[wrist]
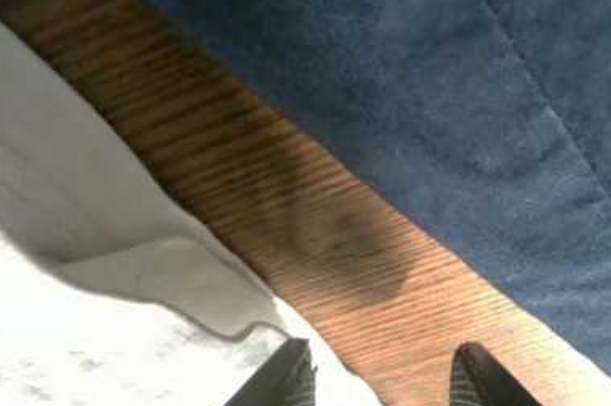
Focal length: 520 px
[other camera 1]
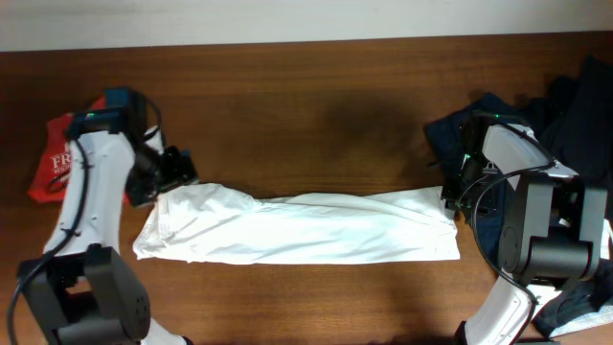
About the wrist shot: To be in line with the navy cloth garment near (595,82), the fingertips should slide 1.1 inches to the right.
